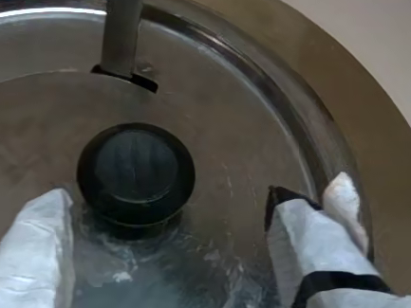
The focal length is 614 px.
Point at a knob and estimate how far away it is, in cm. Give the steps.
Pixel: (135, 174)
Edge pixels: (92, 210), (180, 141)
Size in the image = sqrt((180 - 92)^2 + (210 - 141)^2) = 112 px
True size: about 4.3 cm
Depth = focal length * true size / size in the image = 614 * 4.3 / 112 = 23.6 cm
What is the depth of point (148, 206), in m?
0.221
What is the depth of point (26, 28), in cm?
28.5
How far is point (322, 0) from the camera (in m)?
0.298
